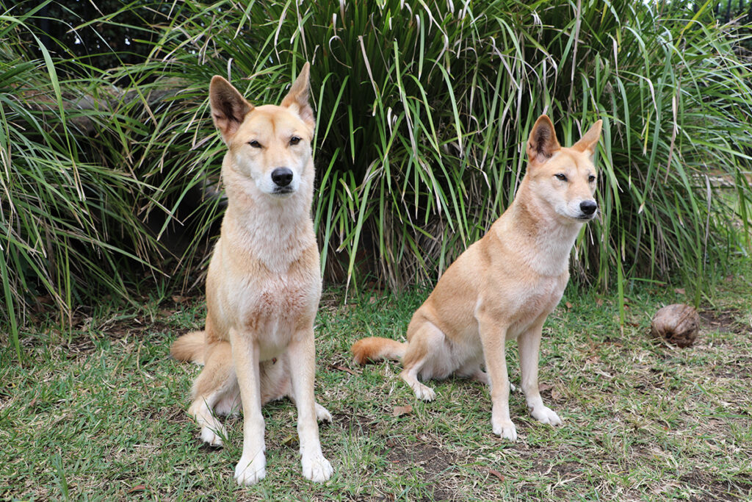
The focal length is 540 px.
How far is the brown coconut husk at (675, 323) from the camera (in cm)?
356.1
